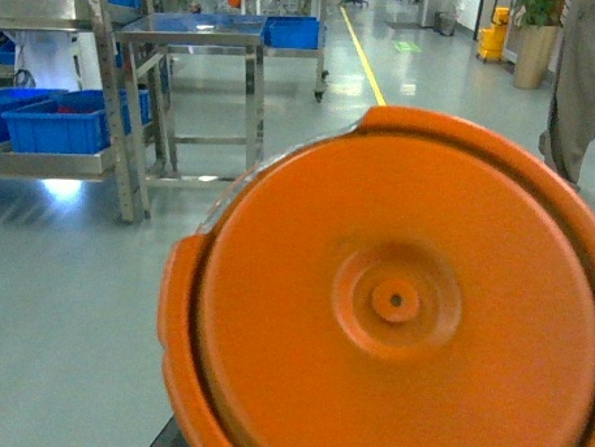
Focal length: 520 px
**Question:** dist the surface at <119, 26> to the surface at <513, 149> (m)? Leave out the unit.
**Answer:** 2.293

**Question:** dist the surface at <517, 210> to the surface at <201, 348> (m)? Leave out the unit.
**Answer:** 0.043

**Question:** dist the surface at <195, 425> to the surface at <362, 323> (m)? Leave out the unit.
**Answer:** 0.025

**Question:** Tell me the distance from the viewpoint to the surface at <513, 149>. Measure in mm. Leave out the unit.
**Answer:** 71

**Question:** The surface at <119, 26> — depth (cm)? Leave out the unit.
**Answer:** 210.0

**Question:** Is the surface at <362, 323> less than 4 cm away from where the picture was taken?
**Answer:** no

